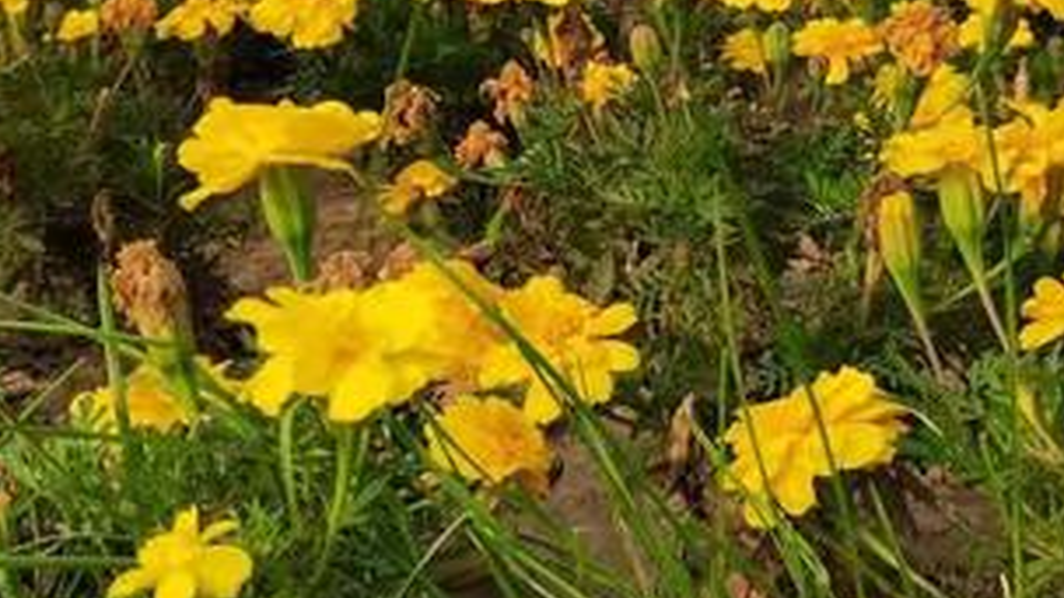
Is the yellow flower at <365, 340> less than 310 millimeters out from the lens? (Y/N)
N
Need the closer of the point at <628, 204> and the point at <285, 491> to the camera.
The point at <285, 491>
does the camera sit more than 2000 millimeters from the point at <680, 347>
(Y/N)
N
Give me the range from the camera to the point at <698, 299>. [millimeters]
763 millimeters
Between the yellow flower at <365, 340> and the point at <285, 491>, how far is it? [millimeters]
55 millimeters
